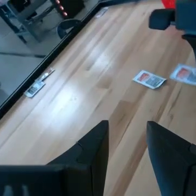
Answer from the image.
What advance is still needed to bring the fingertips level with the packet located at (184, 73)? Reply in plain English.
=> For the fingertips to be even with the packet located at (184, 73), the arm must advance 21.8 centimetres.
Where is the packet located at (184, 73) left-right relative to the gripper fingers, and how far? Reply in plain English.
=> The lateral offset of the packet located at (184, 73) from the gripper fingertips is 11.6 centimetres to the right.
